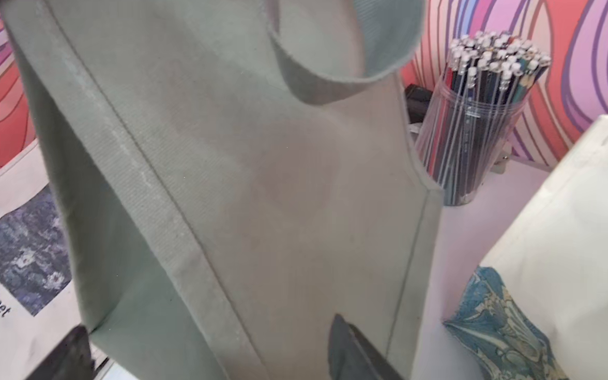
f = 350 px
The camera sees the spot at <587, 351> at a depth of 27.9 centimeters.
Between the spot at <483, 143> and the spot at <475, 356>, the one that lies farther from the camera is the spot at <483, 143>.
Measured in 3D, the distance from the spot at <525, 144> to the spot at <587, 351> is 38.0 centimeters.
